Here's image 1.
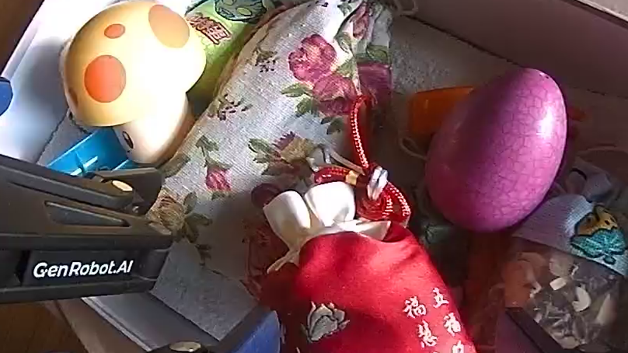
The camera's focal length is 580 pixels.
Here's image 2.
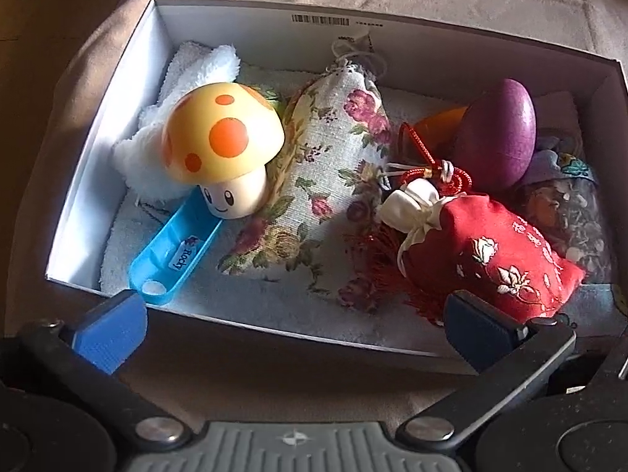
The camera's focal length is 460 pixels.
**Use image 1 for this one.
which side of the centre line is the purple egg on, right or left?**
Right

